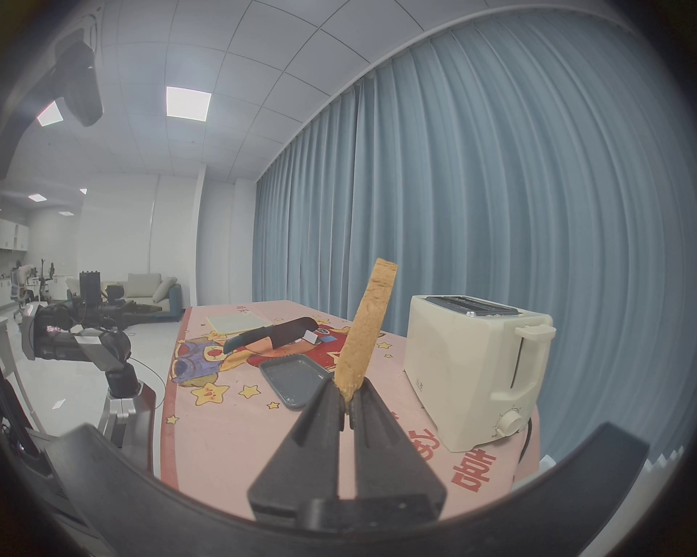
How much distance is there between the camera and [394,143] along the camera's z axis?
1.130 metres

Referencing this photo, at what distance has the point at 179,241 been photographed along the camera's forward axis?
9.348ft

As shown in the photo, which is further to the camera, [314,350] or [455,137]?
[455,137]

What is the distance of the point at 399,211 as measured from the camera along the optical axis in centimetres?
110.7

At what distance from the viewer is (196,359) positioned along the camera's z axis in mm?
333

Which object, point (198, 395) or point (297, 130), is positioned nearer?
point (198, 395)

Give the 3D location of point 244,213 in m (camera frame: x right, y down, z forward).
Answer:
(-2.212, -1.388, 3.594)

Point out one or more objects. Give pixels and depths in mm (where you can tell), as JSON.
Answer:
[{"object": "bread", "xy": [365, 326]}, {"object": "toaster", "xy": [475, 367], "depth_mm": 157}]

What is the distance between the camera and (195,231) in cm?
272.0

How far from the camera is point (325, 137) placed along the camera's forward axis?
1.716 metres

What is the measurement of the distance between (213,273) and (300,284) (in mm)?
2522

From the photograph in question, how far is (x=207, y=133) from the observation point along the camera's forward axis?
6.151 feet

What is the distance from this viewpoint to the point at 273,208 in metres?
2.826

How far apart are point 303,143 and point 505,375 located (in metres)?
2.778

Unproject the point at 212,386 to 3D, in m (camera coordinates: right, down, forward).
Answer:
(-0.237, 0.190, 0.256)

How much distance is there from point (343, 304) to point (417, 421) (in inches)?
50.37

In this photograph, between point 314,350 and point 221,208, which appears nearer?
point 314,350

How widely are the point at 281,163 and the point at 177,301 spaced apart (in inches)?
117.43
